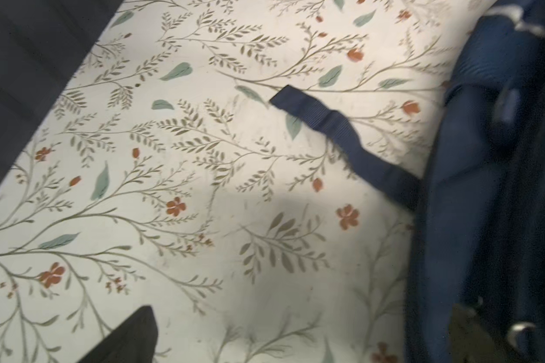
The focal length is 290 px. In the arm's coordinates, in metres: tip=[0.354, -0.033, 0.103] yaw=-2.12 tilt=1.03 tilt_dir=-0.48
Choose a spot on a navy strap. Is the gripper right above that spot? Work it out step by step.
Navy strap: pixel (382, 174)
Going straight down, the gripper lands at: (312, 335)
Offset right in the image ~ 0.054 m
Offset up in the image ~ 0.095 m
Image right, in the arm's axes = (cos(yaw), sin(yaw)) = (cos(-2.12), sin(-2.12)) = (-0.522, -0.853)
Image up, in the arm's axes = (-sin(yaw), cos(yaw)) = (0.853, -0.522)
Move = offset right * image right + offset up * image up = 0.054 * (-0.522, -0.853) + 0.095 * (0.853, -0.522) = (0.053, -0.096) m
Goal = tip + move = (0.354, -0.033) + (0.053, -0.096) = (0.407, -0.129) m
Distance to move = sqrt(0.053**2 + (-0.096)**2) = 0.110 m
Lined up (within 0.02 m)? 0.110 >= 0.02, so no
